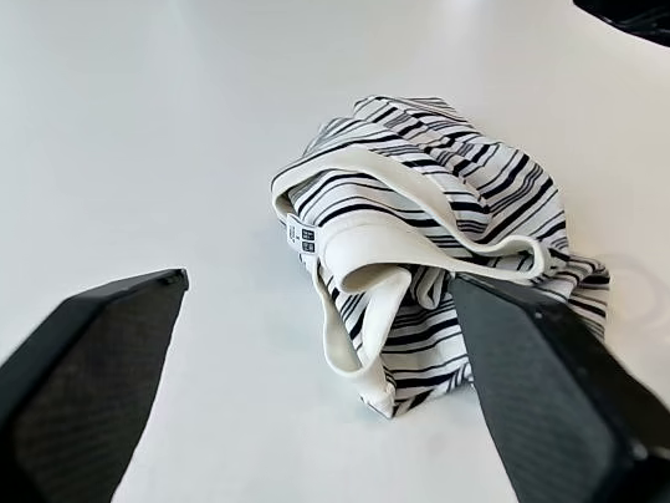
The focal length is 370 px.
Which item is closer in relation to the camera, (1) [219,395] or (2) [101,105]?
(1) [219,395]

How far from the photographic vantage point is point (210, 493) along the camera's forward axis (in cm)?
14.0

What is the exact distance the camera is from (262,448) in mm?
151

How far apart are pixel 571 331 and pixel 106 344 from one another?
79 mm

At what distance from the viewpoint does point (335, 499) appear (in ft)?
0.47

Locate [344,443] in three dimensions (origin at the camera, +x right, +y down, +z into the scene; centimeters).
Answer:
(0.4, 8.0, 15.5)

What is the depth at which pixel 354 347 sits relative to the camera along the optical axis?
0.16 metres

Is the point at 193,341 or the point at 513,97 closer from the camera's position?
the point at 193,341

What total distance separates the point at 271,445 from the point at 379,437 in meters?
0.05

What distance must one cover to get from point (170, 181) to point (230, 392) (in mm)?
148

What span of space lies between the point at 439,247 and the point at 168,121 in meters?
0.23

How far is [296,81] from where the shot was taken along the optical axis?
0.34 metres

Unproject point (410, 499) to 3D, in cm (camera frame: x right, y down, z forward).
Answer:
(2.9, 9.7, 14.4)

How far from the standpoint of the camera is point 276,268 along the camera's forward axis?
212mm

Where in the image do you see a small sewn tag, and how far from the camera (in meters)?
[303,238], 0.174 meters

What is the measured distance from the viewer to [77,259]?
201 mm

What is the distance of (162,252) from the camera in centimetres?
21.0

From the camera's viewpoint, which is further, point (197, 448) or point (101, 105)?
point (101, 105)
